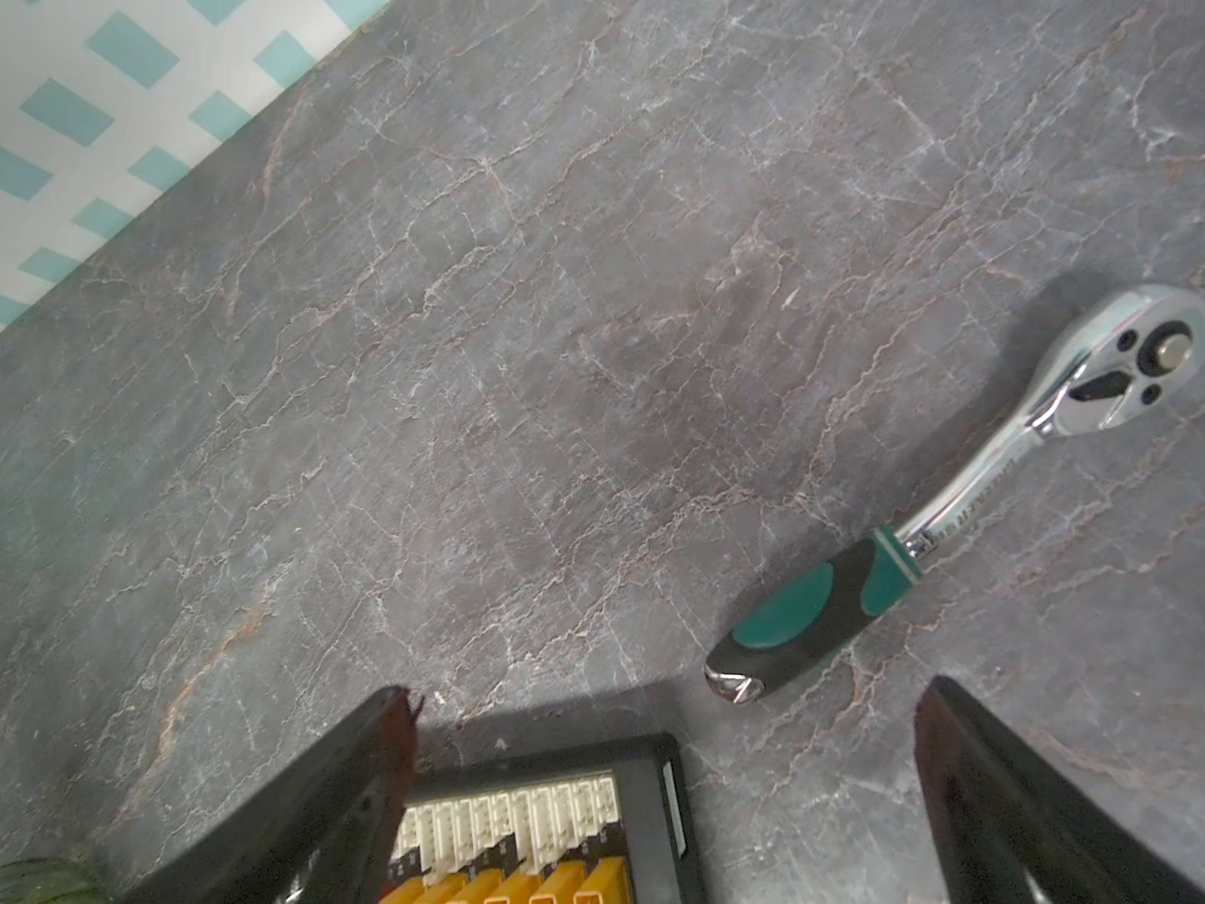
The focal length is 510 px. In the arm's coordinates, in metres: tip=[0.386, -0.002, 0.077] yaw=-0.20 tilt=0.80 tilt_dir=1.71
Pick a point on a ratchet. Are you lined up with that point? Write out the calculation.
Ratchet: pixel (956, 500)
Going straight down, the gripper lands at: (721, 684)
Error right in the image: about 0.064 m
Error up in the image: about 0.045 m
Image right, in the arm's axes = (cos(yaw), sin(yaw)) = (cos(-0.20), sin(-0.20)) = (0.980, -0.199)
Image up, in the arm's axes = (-sin(yaw), cos(yaw)) = (0.199, 0.980)
Move = error right * image right + error up * image up = 0.064 * (0.980, -0.199) + 0.045 * (0.199, 0.980) = (0.072, 0.031) m
Goal = tip + move = (0.386, -0.002) + (0.072, 0.031) = (0.458, 0.029) m
Length of the move = sqrt(0.072^2 + 0.031^2) = 0.078 m
Lined up (within 0.02 m)? 0.078 >= 0.02, so no
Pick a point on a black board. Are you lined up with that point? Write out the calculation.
Black board: pixel (541, 831)
Going straight down, the gripper lands at: (721, 684)
Error right in the image: about -0.054 m
Error up in the image: about -0.040 m
Image right, in the arm's axes = (cos(yaw), sin(yaw)) = (cos(-0.20), sin(-0.20)) = (0.980, -0.199)
Image up, in the arm's axes = (-sin(yaw), cos(yaw)) = (0.199, 0.980)
Move = error right * image right + error up * image up = -0.054 * (0.980, -0.199) + (-0.040) * (0.199, 0.980) = (-0.061, -0.028) m
Goal = tip + move = (0.386, -0.002) + (-0.061, -0.028) = (0.325, -0.030) m
Length of the move = sqrt((-0.061)^2 + (-0.028)^2) = 0.067 m
Lined up (within 0.02 m)? 0.067 >= 0.02, so no
